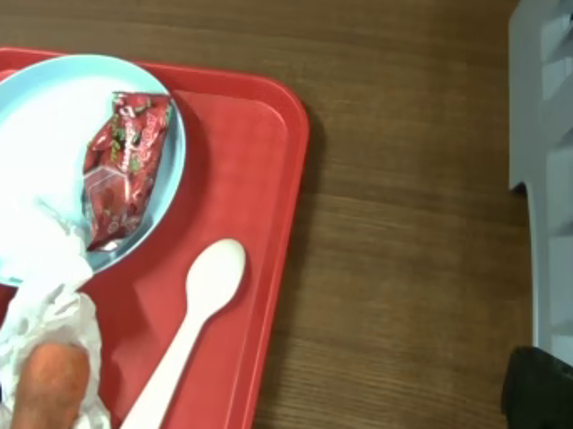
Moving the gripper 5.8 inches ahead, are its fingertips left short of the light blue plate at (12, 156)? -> Yes
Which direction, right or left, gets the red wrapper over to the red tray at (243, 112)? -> right
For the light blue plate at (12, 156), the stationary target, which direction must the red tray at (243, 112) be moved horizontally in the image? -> left
